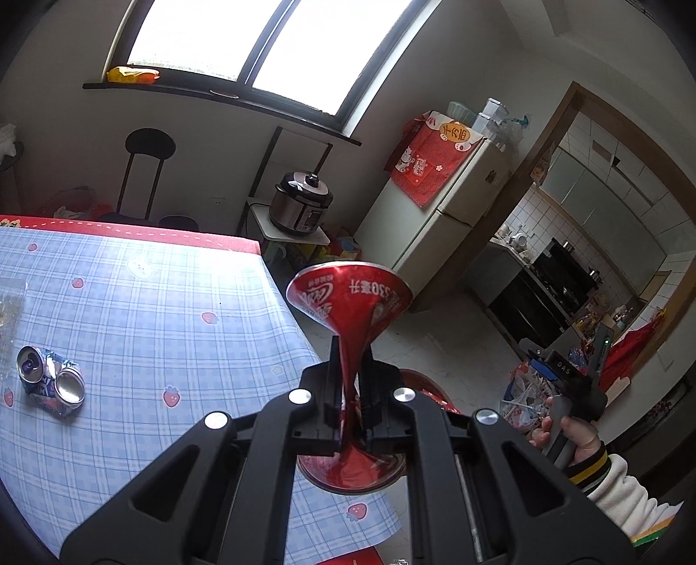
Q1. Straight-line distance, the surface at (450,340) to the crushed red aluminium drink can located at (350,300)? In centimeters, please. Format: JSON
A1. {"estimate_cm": 229.3}

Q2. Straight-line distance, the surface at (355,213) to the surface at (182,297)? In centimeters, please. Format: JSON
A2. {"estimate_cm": 165.0}

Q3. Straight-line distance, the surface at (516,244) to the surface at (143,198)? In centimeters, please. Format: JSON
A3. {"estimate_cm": 368.6}

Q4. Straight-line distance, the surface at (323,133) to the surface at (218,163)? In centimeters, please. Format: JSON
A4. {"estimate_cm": 59.4}

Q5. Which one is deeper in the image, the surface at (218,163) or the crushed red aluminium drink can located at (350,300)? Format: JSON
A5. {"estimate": "surface at (218,163)"}

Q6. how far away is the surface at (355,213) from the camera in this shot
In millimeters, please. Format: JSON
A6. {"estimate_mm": 1930}

